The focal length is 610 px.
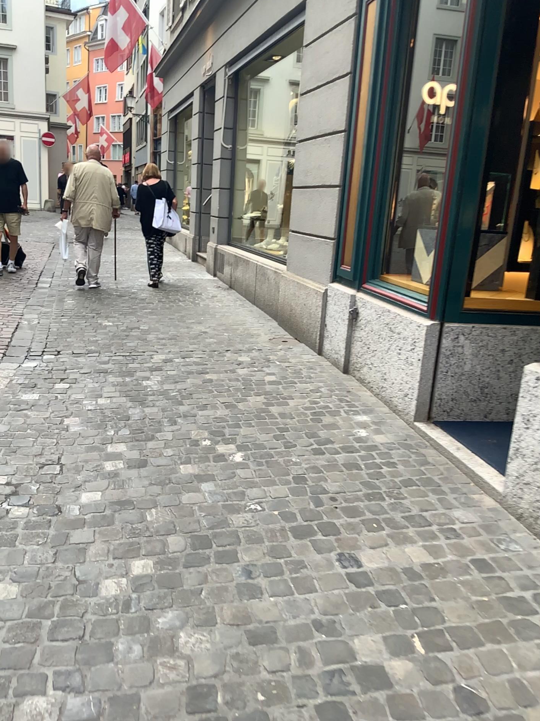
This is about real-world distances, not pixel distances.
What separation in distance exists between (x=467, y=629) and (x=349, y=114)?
346cm

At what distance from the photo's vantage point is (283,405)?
3855 mm

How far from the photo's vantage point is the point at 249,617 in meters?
1.94

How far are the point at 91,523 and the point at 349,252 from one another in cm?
276

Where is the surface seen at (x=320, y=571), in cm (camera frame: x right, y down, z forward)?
(18, 75, 220)

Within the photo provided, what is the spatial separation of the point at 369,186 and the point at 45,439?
2.71 meters

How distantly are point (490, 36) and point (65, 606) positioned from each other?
323cm

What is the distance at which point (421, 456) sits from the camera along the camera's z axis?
3187 millimetres

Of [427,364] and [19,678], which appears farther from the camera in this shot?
[427,364]

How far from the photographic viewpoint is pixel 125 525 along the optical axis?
240 centimetres

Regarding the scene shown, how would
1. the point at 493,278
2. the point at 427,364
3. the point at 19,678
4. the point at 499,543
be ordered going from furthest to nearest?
the point at 493,278, the point at 427,364, the point at 499,543, the point at 19,678

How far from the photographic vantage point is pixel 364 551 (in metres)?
2.33

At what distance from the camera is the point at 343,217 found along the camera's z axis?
4.41m

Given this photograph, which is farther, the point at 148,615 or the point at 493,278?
the point at 493,278

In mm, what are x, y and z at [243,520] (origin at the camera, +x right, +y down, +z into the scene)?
(-108, 648, 2504)

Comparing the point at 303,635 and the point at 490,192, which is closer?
the point at 303,635

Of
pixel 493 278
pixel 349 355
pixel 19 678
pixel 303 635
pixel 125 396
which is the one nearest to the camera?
pixel 19 678

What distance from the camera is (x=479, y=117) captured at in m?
3.15

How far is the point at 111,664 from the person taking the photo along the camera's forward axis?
1.72m

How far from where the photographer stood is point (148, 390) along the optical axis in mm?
3964

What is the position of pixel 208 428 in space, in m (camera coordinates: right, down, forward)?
(-0.34, 0.38, 3.43)

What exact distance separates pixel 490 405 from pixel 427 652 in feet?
6.67

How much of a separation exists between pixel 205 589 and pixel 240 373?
2453 mm
